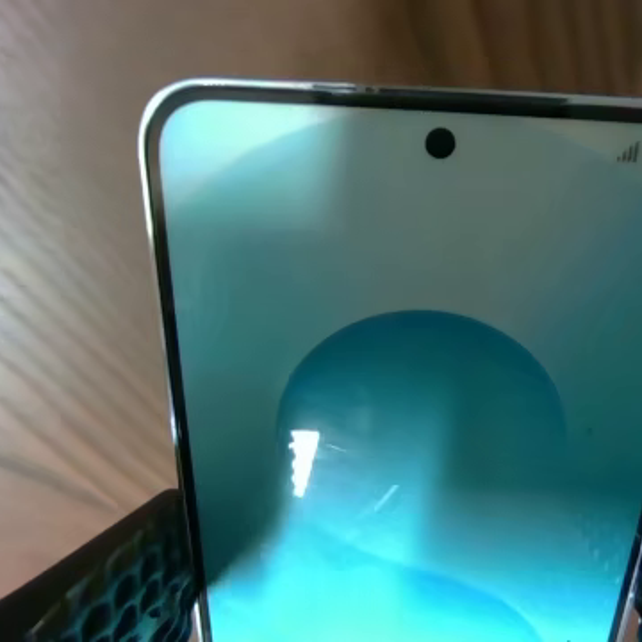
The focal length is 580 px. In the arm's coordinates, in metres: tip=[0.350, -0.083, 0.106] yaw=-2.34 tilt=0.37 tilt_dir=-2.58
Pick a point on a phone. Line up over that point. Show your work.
Phone: at (436, 250)
Where the gripper would land: (401, 526)
Offset right in the image ≈ 0.004 m
Offset up in the image ≈ 0.049 m
Image right, in the arm's axes = (cos(yaw), sin(yaw)) = (cos(-2.34), sin(-2.34)) = (-0.696, -0.718)
Image up, in the arm's axes = (-sin(yaw), cos(yaw)) = (0.718, -0.696)
Move = offset right × image right + offset up × image up = 0.004 × (-0.696, -0.718) + 0.049 × (0.718, -0.696) = (0.032, -0.037) m
Target = tip + move = (0.350, -0.083) + (0.032, -0.037) = (0.382, -0.120) m
Distance to move = √(0.032² + (-0.037)²) = 0.049 m
Lined up before the move (within 0.02 m)? 0.049 ≥ 0.02, so no
